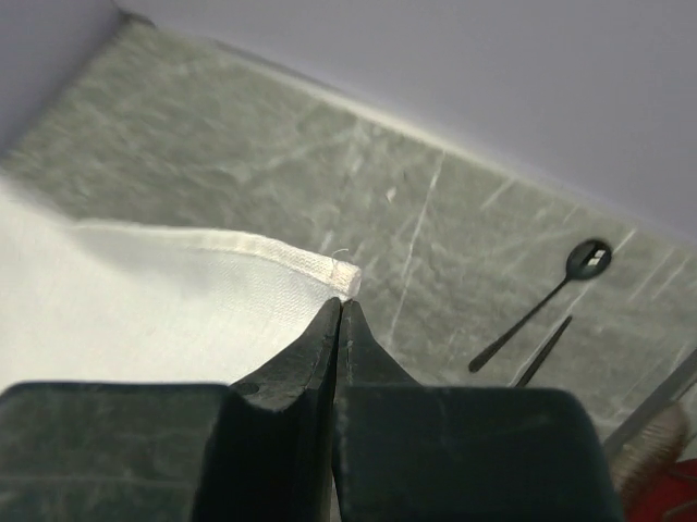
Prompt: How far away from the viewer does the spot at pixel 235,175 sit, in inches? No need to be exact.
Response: Roughly 22in.

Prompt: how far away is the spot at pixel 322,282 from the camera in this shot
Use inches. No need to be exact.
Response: 6in from the camera.

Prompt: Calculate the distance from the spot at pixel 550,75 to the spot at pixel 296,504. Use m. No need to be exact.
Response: approx 0.43m

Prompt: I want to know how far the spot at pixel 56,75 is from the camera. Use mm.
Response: Its depth is about 641mm.

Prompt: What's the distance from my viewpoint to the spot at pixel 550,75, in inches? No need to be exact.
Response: 16in from the camera.

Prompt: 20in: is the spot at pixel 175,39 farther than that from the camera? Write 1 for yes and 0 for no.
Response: 1

